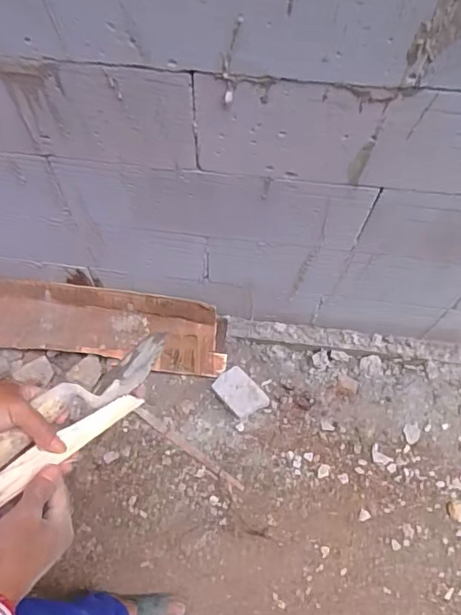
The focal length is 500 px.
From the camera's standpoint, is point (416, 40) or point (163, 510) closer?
point (416, 40)

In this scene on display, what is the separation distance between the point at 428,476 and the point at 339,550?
0.310 m

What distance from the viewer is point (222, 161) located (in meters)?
0.881

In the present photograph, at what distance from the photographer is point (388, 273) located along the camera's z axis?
1.143 meters

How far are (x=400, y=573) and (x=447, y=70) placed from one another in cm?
110.7

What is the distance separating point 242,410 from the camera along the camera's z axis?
134.8 centimetres

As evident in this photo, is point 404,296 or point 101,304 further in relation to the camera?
point 101,304

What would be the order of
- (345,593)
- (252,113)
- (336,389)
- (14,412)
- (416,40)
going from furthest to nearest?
1. (336,389)
2. (345,593)
3. (252,113)
4. (416,40)
5. (14,412)

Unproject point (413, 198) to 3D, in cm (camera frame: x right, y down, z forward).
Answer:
(32.1, -19.0, 90.9)

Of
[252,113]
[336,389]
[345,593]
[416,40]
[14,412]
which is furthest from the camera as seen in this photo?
[336,389]

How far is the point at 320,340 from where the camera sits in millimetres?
1446

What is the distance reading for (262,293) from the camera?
1.300 m

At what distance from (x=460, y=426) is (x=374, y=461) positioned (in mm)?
261

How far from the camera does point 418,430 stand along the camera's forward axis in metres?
1.360

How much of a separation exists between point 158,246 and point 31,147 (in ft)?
1.166

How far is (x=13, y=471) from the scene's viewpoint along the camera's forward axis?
1.590 ft

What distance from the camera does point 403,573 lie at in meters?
1.206

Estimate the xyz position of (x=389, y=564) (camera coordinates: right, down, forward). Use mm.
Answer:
(397, 642, 1212)

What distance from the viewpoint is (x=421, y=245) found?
1.033 metres

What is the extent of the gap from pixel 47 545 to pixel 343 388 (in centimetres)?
109.9

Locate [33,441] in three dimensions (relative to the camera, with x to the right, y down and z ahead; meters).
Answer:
(-0.205, 0.139, 0.501)

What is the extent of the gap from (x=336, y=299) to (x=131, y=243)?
0.525 meters
